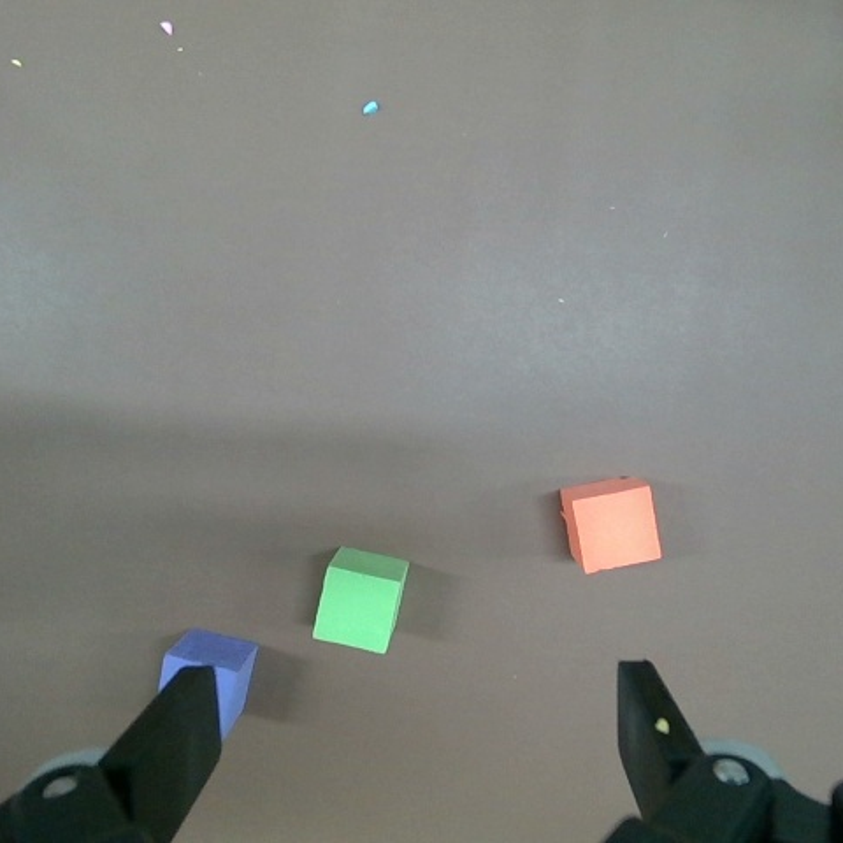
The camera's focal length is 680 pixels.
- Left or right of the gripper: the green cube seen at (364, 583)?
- left
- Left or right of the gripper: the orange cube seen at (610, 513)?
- right
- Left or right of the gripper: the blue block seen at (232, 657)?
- left
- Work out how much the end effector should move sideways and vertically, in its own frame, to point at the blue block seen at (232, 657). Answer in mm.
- 175 millimetres to the left; 175 millimetres down
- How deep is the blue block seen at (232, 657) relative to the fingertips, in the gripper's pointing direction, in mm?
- approx. 372 millimetres
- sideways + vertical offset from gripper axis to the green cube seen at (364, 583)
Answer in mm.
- 63 millimetres to the left; 105 millimetres down
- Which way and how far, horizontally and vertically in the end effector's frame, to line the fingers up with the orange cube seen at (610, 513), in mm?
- 126 millimetres to the right; 50 millimetres down
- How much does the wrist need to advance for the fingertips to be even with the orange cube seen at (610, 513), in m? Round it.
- approx. 0.35 metres
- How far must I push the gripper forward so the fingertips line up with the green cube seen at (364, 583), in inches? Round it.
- approx. 14 inches
